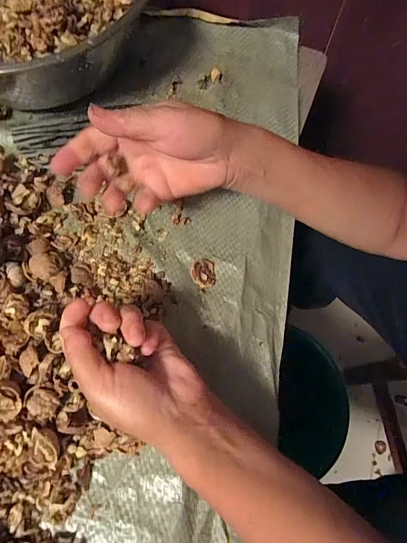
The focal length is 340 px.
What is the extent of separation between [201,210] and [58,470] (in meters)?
0.27

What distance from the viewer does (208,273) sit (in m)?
0.34

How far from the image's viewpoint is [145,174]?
288mm

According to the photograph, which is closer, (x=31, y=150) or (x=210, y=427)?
(x=210, y=427)

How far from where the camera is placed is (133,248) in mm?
346

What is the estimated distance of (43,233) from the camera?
0.35 m

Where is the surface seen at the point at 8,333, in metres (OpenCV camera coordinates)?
(-0.168, 0.053, 0.292)

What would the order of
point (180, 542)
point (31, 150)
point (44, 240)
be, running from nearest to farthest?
point (180, 542) → point (44, 240) → point (31, 150)

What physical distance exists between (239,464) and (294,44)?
20.03 inches

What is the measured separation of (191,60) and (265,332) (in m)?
0.37

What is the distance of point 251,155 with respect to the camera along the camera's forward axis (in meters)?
0.28

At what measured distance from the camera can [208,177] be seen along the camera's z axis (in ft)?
0.93

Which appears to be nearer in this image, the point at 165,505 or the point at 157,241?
the point at 165,505

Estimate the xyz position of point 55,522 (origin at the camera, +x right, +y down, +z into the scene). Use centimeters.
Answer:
(-11.2, 19.0, 25.7)

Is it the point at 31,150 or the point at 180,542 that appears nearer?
the point at 180,542

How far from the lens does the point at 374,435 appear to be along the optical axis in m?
0.82

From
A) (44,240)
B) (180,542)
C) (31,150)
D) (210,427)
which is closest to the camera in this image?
(210,427)

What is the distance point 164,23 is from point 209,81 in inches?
4.24

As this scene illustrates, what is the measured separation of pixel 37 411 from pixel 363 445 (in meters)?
0.81

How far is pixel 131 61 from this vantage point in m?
0.43

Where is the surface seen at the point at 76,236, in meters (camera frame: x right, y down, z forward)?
(-0.132, -0.036, 0.352)

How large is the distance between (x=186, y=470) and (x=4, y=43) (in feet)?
1.51

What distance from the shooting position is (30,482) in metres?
0.27
